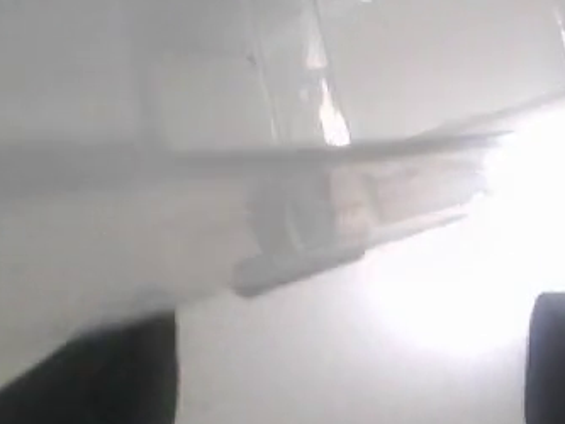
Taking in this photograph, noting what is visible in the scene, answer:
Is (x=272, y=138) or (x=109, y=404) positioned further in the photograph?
(x=272, y=138)

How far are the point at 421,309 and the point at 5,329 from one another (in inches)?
10.10

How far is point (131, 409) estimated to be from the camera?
10.0 centimetres

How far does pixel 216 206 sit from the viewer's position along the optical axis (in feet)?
1.207

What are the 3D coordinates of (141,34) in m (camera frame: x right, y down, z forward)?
(-0.057, -0.073, 0.347)

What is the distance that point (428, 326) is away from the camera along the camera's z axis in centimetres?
47.0

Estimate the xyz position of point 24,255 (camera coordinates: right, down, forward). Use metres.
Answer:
(-0.084, 0.014, 0.288)

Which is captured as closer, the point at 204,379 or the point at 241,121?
the point at 204,379

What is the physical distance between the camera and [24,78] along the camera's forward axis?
31.4 cm

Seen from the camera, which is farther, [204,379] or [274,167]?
[274,167]

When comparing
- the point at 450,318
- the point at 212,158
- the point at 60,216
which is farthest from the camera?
the point at 450,318

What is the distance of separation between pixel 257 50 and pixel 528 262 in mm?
309

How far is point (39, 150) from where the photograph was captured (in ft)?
1.011

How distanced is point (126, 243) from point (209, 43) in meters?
0.111

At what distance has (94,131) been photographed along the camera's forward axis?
33.1 centimetres

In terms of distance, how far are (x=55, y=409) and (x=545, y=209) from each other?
0.651 m

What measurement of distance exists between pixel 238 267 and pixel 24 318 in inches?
4.18

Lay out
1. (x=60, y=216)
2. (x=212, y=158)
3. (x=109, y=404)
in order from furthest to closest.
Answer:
(x=212, y=158) → (x=60, y=216) → (x=109, y=404)

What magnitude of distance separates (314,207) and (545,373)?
0.314 m

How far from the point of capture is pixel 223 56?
1.333 ft

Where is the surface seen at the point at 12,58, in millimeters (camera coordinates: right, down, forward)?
(-97, -56, 313)

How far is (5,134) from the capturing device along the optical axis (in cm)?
30.0

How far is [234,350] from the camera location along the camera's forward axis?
34.4 centimetres
